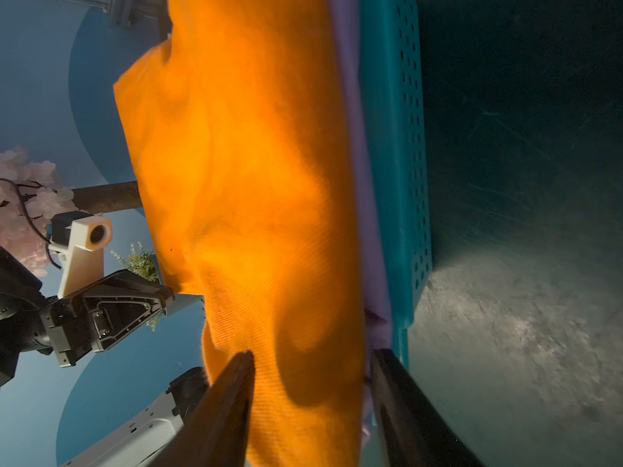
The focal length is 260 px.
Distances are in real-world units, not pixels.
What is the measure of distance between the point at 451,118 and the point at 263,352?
17.6 centimetres

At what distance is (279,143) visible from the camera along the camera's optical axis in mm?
81

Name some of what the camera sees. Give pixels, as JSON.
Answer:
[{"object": "basket wall", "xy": [396, 161]}]

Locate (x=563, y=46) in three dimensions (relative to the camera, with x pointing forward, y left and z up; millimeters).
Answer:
(132, -126, 87)

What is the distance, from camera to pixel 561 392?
0.163 m

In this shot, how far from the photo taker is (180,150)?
213 millimetres

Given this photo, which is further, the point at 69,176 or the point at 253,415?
the point at 69,176

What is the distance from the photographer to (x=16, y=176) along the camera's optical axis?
402 mm

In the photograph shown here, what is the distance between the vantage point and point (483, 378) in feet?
0.639

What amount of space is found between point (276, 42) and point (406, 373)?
9.8 cm

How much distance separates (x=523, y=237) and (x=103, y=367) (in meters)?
0.908

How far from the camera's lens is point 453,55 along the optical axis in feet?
0.549

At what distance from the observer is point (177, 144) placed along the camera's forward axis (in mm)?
213

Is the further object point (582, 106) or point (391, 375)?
point (582, 106)

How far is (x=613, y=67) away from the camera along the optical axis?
12.3cm

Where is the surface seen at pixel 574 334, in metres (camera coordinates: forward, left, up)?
(0.153, -0.147, -0.053)

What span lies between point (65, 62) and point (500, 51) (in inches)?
30.73

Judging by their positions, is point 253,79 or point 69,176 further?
point 69,176
